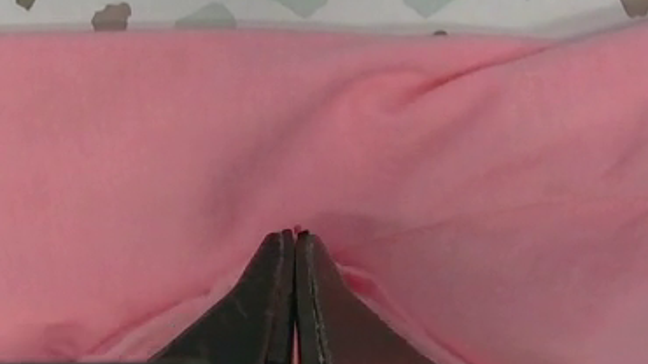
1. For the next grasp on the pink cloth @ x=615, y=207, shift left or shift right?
The pink cloth @ x=615, y=207? right.
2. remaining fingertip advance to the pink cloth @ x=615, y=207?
1.2 cm forward.
